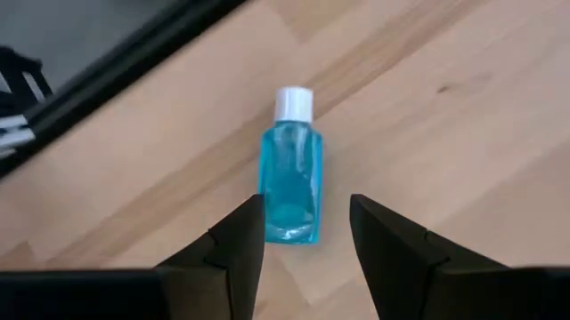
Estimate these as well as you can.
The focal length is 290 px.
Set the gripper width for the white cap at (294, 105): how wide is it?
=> 0.8 inches
